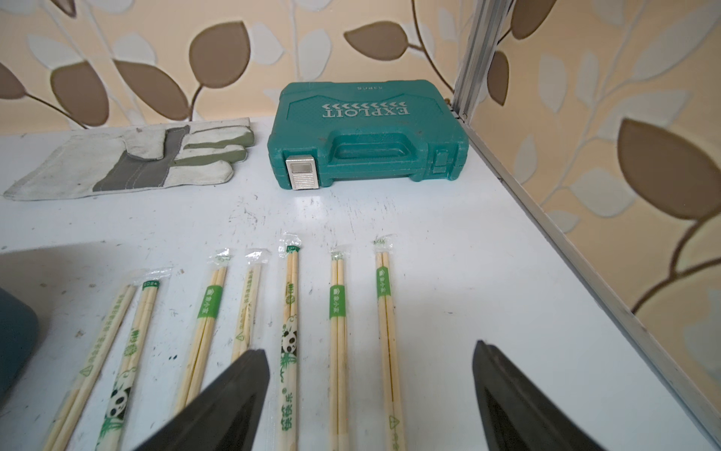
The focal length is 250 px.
<question>Does the surface at (82, 433) appear closer to the camera than the surface at (109, 239) in this picture? True or false?</question>
<answer>true</answer>
<question>Does the surface at (531, 225) appear closer to the camera than the surface at (392, 71) in this picture? True or false?</question>
<answer>true</answer>
<question>Does the surface at (622, 398) appear closer to the camera than the surface at (577, 131) in this picture? True or false?</question>
<answer>true</answer>
